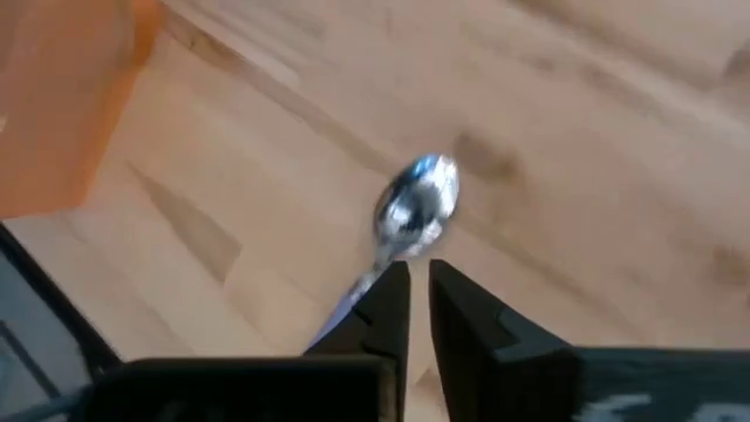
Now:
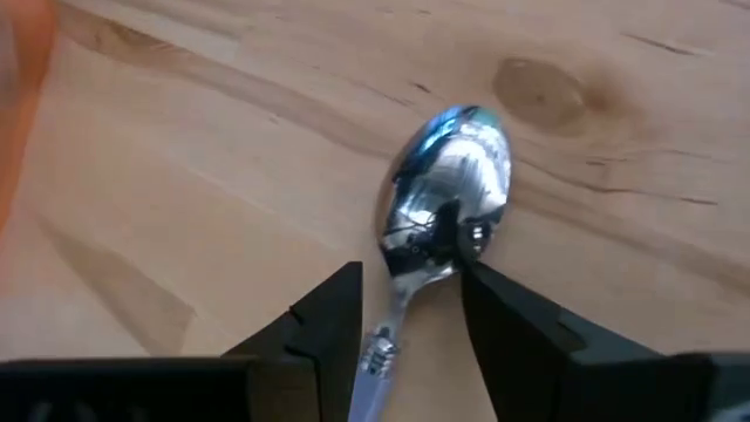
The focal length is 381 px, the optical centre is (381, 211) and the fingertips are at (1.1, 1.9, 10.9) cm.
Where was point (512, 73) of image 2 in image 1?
[465, 141]
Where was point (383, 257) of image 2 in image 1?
[375, 234]
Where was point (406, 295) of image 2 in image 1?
[384, 258]
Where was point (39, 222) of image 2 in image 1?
[130, 165]
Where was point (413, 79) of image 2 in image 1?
[407, 129]
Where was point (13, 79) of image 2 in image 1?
[128, 55]
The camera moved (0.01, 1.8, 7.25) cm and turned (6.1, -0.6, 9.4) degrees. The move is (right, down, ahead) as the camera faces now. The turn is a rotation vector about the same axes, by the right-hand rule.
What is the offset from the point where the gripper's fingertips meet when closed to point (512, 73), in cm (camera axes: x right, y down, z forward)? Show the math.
Same point in image 1: (465, 141)
Lens distortion: small
With the camera's turn undone = (465, 141) rotated by (-6.1, 0.6, -9.4) degrees = (459, 169)
Shift in y = 169 − 73 = 96 px
Pixels from centre = 169 − 211 = -42 px
Depth = (focal length × move down − pixels from centre × move ahead) / shift = (381 × 1.8 − (-42) × 7.25) / 96 = (685.8 − (-304.5)) / 96 = 990.3 / 96 = 10.3 cm
Right of the camera = (x − centre x) × depth / focal length = (512 − 381) × 10.3 / 381 = 3.5 cm
Down from the camera = (y − centre y) × depth / focal length = (73 − 211) × 10.3 / 381 = -3.7 cm
Offset = (right, down, depth) − fingertips = (3.5, -3.7, 10.3) − (1.1, 1.9, 10.9) = (2.4, -5.6, -0.6) cm
Is that point where the fingertips would close? no
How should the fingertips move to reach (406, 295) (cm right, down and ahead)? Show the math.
Same point in image 1: (384, 258)
Lens distortion: small, but the parallax is too slight for a reliable depth
Depth by eye ≈ 10.8 cm
Right of the camera = (x − centre x) × depth / focal length = (406 − 381) × 10.8 / 381 = 0.7 cm
Down from the camera = (y − centre y) × depth / focal length = (295 − 211) × 10.8 / 381 = 2.4 cm
Offset = (right, down, depth) − fingertips = (0.7, 2.4, 10.8) − (1.1, 1.9, 10.9) = (-0.4, 0.5, -0.1) cm
Is that point where the fingertips would close? yes
